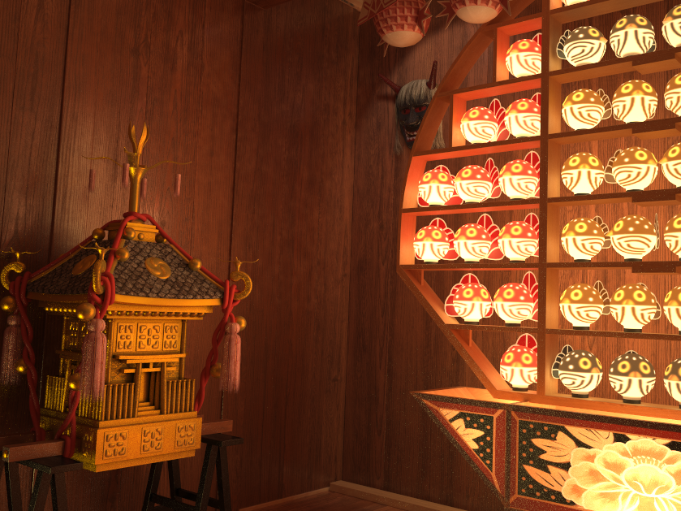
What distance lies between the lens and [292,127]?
348 centimetres

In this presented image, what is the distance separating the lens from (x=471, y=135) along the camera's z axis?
2.63 m

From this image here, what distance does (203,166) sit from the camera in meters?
3.07

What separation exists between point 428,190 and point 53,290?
4.44 feet

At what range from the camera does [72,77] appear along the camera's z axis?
263cm

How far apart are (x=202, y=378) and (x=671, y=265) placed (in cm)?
157

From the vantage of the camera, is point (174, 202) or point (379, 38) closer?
point (174, 202)

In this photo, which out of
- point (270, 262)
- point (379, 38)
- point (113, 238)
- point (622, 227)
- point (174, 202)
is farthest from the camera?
point (379, 38)

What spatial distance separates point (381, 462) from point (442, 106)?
5.86 ft

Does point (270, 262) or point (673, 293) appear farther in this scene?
point (270, 262)

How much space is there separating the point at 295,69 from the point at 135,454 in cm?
201

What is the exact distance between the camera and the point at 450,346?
3338mm

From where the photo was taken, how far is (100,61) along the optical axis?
272 cm

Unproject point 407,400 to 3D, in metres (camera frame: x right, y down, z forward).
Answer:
(0.32, 0.70, 3.48)

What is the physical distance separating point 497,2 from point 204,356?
182cm

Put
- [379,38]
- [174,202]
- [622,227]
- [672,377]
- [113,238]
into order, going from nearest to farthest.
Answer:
[672,377]
[622,227]
[113,238]
[174,202]
[379,38]

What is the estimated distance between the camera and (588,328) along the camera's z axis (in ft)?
7.64

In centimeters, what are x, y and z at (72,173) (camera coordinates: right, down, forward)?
(-96, -30, 262)

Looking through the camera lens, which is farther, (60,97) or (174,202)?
(174,202)

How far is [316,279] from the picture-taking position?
141 inches

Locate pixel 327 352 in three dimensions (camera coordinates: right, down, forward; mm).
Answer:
(-64, 487, 3639)

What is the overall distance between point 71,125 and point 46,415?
1016mm

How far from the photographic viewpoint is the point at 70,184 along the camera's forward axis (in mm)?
2615
